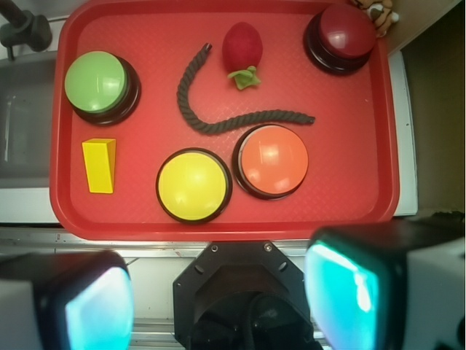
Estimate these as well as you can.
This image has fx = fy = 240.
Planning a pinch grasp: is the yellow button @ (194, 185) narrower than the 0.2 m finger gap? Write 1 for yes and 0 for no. 1
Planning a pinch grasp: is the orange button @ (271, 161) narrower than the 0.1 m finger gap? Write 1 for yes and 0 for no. 1
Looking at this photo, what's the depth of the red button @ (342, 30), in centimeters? 26.0 cm
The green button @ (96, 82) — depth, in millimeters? 250 mm
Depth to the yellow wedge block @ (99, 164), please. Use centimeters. 26.5 cm
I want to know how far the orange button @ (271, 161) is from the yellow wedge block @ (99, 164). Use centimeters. 18.9 cm
